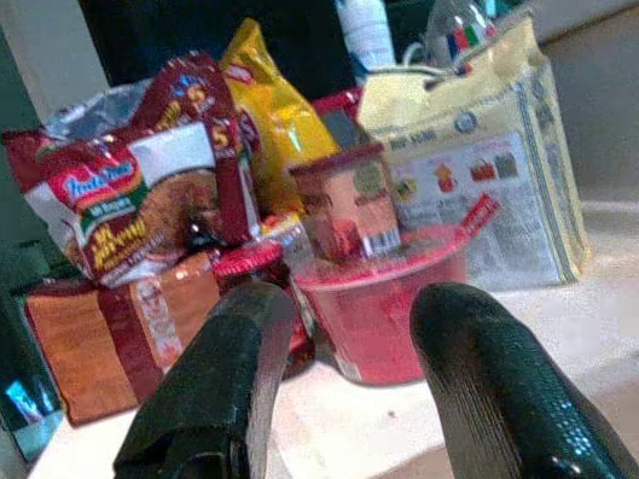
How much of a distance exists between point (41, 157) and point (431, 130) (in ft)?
1.038

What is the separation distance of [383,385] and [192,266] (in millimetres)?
185

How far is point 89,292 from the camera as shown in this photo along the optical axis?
1.334 feet

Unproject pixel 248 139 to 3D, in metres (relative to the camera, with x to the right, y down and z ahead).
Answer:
(-0.066, -0.092, 0.462)

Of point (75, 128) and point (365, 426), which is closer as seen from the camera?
point (365, 426)

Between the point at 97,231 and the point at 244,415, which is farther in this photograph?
the point at 97,231

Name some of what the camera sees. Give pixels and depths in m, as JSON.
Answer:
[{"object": "red bowl", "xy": [377, 319], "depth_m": 0.320}]

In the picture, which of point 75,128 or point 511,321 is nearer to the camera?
point 511,321

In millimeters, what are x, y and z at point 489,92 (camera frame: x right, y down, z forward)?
(129, -111, 379)

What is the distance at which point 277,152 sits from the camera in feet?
1.474

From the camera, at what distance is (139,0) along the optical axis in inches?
21.51

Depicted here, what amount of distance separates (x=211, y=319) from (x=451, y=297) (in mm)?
43

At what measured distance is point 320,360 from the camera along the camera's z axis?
1.356 ft

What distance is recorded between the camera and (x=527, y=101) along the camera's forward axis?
1.206ft

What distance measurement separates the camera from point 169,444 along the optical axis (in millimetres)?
60

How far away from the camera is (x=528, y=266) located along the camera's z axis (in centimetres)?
41.3

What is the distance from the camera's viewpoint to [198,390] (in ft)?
0.212

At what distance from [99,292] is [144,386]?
0.295 feet
